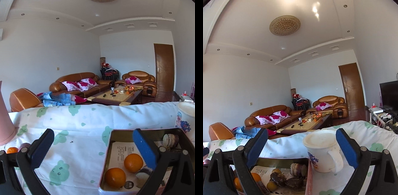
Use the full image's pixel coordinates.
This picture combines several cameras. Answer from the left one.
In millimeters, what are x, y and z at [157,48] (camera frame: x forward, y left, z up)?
(3059, -2583, 2124)

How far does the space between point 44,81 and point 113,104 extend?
2040 millimetres

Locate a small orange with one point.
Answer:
(12, 150)

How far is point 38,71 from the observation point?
2.143 meters

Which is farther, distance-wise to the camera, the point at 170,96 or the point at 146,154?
the point at 170,96

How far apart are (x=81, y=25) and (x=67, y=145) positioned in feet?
13.262

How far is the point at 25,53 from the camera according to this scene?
5.607 feet

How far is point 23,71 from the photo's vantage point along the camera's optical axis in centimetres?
176.5

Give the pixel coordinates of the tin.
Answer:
(192,156)

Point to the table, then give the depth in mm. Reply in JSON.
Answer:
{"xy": [80, 120], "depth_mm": 288}

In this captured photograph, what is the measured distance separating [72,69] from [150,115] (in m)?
3.214

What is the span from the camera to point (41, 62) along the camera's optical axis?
2166mm

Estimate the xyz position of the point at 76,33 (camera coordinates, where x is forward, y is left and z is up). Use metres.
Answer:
(3.043, 0.772, 2.540)

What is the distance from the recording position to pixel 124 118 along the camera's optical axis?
0.275m

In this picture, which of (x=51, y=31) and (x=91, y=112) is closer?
(x=91, y=112)

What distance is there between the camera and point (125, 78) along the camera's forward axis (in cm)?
371.2

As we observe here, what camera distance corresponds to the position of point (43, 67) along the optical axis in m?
2.242

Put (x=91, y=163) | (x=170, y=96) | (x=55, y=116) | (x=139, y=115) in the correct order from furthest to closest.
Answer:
1. (x=170, y=96)
2. (x=55, y=116)
3. (x=139, y=115)
4. (x=91, y=163)

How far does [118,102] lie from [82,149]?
3.987 feet

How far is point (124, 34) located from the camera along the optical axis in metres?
3.577
